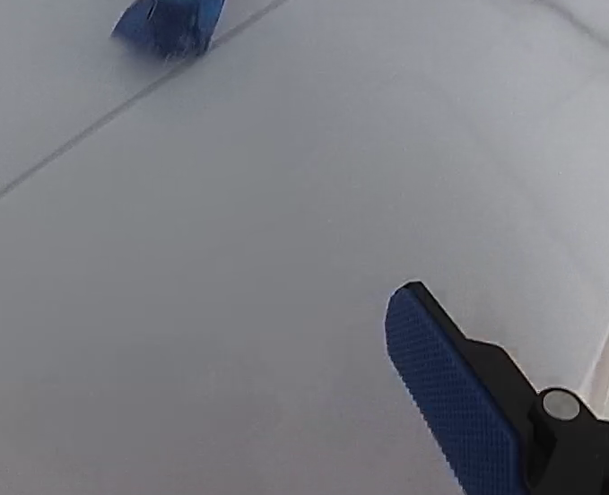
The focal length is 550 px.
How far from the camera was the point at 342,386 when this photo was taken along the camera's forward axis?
177mm

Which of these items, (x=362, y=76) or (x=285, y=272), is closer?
(x=285, y=272)

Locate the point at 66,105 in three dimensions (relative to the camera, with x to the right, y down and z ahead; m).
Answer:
(-0.080, -0.047, 0.168)

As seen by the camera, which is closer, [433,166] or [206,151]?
[206,151]

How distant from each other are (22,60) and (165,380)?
0.397 feet

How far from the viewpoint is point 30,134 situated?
0.16 m

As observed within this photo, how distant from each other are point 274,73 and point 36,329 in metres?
0.12

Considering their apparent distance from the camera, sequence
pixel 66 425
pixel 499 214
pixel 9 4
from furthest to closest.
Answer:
1. pixel 499 214
2. pixel 9 4
3. pixel 66 425

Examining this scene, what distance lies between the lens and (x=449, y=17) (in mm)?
233

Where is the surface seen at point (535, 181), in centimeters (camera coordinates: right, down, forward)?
(10.2, -2.4, 22.4)

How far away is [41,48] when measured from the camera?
0.556ft

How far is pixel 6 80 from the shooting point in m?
0.16

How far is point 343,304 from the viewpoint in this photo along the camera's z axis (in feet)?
0.60

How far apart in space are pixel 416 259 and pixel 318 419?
0.212ft

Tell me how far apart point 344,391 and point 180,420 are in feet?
0.17

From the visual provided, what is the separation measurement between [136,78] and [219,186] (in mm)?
49

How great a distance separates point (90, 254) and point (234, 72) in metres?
0.08

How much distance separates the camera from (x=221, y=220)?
0.580 feet

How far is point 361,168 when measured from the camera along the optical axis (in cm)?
19.8

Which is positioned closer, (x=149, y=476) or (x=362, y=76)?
(x=149, y=476)

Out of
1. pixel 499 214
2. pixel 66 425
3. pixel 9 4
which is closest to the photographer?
pixel 66 425

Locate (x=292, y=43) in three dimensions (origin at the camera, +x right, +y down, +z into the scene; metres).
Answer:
(-0.003, -0.078, 0.203)

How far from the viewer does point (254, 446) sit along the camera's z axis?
0.16 meters
